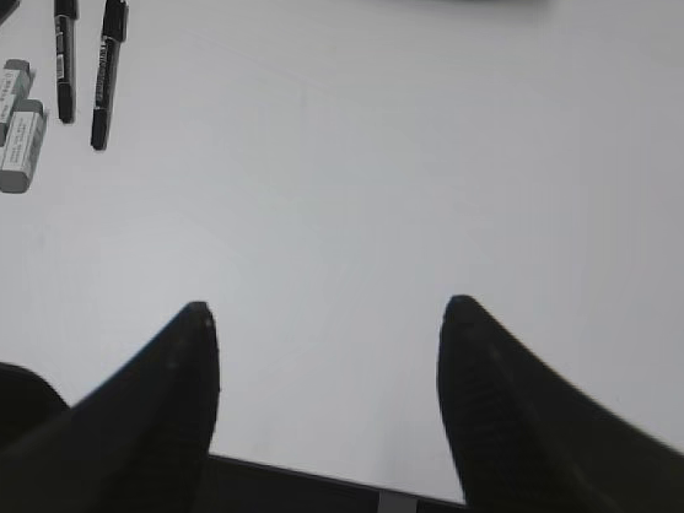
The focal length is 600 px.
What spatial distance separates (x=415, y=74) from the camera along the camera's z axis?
44.1cm

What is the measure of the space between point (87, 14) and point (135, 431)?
44.1 centimetres

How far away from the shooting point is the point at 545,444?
0.242ft

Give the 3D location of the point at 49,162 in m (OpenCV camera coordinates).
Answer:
(-0.183, -0.059, 0.377)

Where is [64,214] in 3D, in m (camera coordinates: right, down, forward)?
(-0.167, -0.026, 0.362)

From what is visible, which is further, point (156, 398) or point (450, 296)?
point (450, 296)

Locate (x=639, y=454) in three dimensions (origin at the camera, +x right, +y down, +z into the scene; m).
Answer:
(0.034, 0.023, 0.071)

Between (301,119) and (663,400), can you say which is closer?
(663,400)

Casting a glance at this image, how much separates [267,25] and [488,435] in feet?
1.360

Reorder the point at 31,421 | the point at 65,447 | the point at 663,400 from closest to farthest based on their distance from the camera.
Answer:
the point at 65,447
the point at 31,421
the point at 663,400

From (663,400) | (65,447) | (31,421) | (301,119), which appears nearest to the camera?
(65,447)

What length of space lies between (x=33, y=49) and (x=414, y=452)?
0.365m

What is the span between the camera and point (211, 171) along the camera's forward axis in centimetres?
38.6

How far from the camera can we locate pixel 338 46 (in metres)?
0.446

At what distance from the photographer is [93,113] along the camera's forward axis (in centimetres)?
38.8

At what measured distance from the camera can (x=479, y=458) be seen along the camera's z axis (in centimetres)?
10.0

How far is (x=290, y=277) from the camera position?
35.8cm

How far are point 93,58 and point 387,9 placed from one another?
0.224m

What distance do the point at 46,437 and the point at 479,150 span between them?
0.376m

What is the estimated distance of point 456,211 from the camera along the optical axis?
0.390m

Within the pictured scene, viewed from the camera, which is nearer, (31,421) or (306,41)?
(31,421)

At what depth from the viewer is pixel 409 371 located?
34.1cm

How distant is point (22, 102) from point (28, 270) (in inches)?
4.62
